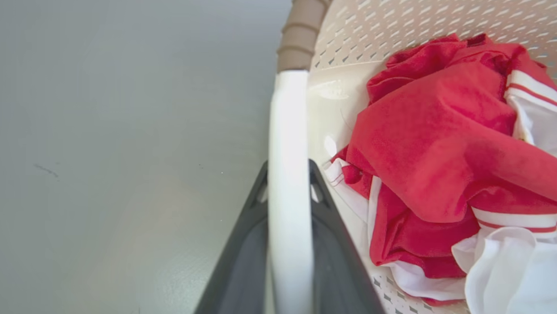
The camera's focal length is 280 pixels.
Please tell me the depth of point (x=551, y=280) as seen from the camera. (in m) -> approx. 0.153 m
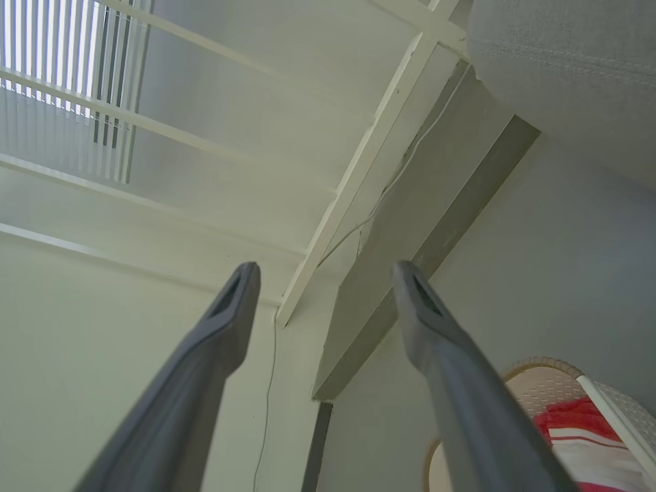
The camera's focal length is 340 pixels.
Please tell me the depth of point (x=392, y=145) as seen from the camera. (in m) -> approx. 0.962 m
